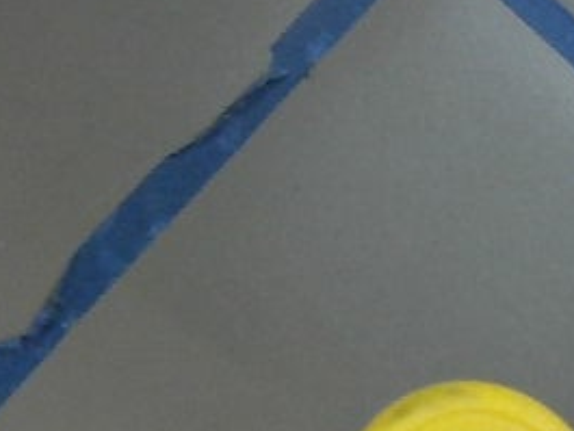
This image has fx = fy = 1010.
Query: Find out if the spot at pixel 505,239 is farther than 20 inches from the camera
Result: No
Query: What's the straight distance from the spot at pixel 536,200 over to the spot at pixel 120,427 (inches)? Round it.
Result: 4 inches
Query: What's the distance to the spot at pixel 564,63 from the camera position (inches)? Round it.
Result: 9 inches
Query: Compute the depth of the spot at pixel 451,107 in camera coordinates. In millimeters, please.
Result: 223 millimeters
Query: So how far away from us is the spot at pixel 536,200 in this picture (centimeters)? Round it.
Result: 22 centimeters
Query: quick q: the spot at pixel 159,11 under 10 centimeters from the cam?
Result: No
